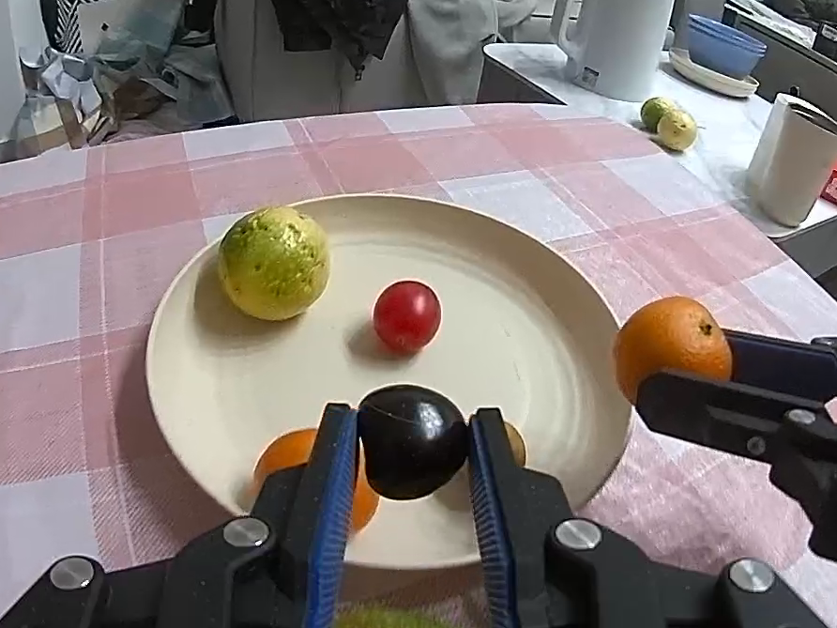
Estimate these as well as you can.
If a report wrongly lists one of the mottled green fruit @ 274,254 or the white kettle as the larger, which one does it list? the mottled green fruit
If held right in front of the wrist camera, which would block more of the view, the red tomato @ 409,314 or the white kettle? the white kettle
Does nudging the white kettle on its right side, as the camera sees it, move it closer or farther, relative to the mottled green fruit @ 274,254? closer
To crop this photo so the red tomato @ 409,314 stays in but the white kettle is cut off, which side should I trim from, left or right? right
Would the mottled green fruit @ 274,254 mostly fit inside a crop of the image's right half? no
